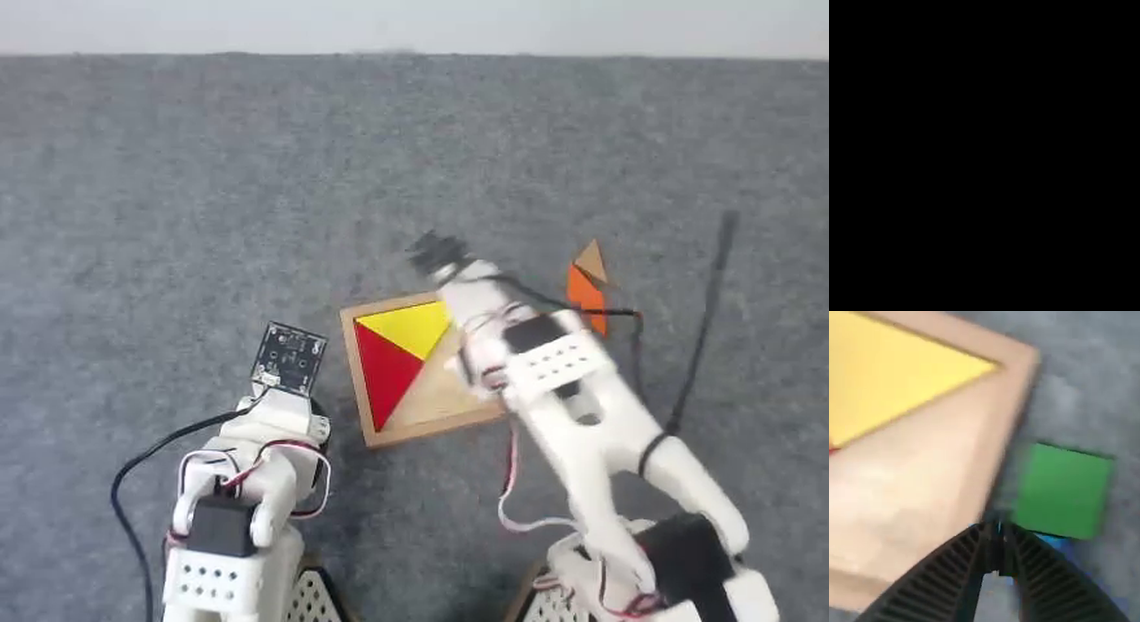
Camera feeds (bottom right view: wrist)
From the viewpoint of this photo, the green square at (1064, 491) is 14.2 centimeters away.
From where the picture was taken, the point at (1052, 615) is about 8.2 centimeters away.
From the viewpoint of this photo, the point at (1125, 478) is 15.0 centimeters away.
